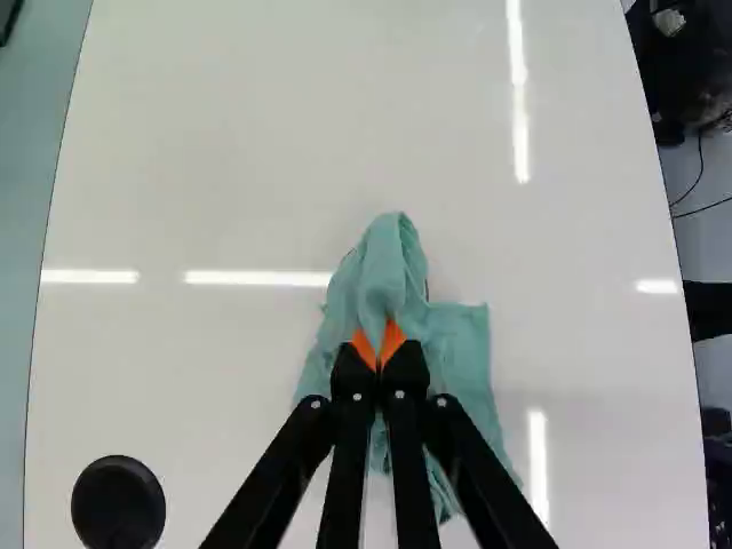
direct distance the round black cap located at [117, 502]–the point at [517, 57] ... 54 cm
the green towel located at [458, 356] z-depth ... 21 cm
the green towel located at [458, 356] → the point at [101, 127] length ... 40 cm
